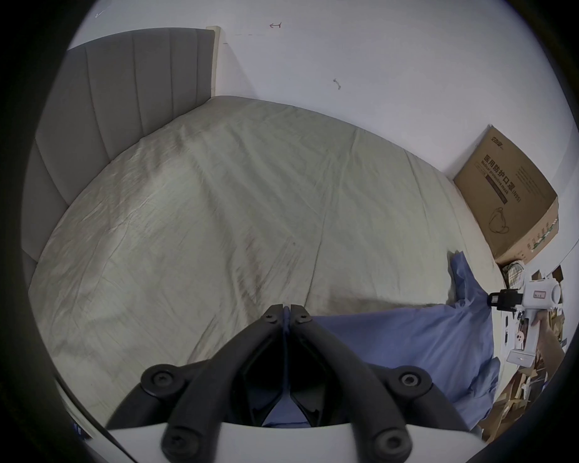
Depth to point (432, 271), please. In centimeters, please. Roughly is fine. Tell me briefly. Around 29 centimetres.
Depth to point (326, 136), please. In centimeters, please. Roughly is fine. Tell me briefly. Around 53 centimetres.
Depth to point (323, 225), please. In centimeters, please. Roughly is fine. Tell me briefly. Around 29 centimetres.
Depth to point (384, 106), please. In centimeters, please. Roughly is fine. Tell me briefly. Around 63 centimetres.
